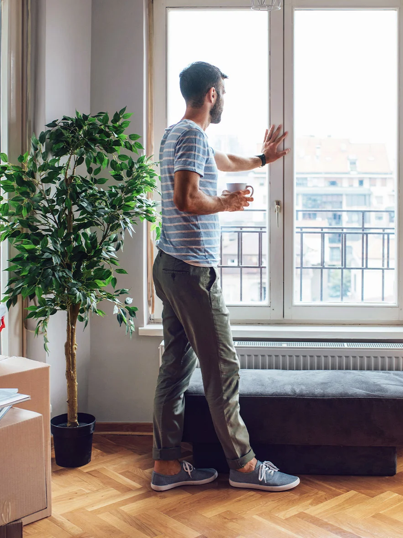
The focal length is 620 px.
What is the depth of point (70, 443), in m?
2.607
